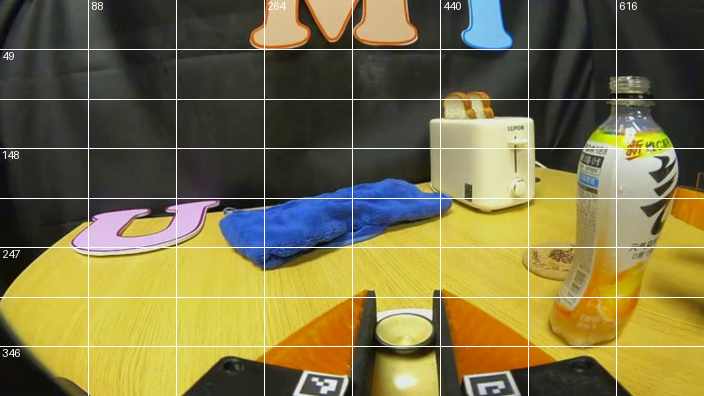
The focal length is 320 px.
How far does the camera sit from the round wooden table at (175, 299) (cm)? ~27.3 centimetres
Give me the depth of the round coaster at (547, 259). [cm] ~29.4 centimetres
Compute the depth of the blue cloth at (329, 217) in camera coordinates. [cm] ~41.5 centimetres
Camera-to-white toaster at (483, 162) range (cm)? ~47.4 centimetres
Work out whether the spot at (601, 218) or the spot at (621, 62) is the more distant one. the spot at (621, 62)
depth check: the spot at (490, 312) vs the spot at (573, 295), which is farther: the spot at (490, 312)
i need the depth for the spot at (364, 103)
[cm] ~64.4 centimetres
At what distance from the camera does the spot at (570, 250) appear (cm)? ~30.1 centimetres
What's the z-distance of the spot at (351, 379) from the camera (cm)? ~8.2 centimetres
